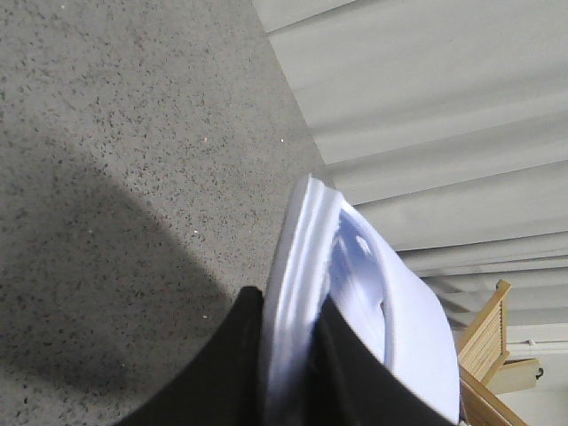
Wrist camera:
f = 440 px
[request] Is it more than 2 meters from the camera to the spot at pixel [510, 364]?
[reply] no
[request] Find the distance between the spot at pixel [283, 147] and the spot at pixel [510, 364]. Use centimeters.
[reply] Straight line: 125.4 centimeters.
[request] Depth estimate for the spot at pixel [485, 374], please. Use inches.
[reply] Looks like 47.1 inches.
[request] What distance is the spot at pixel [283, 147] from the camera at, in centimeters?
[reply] Roughly 54.3 centimeters.
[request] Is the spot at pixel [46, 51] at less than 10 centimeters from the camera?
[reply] no
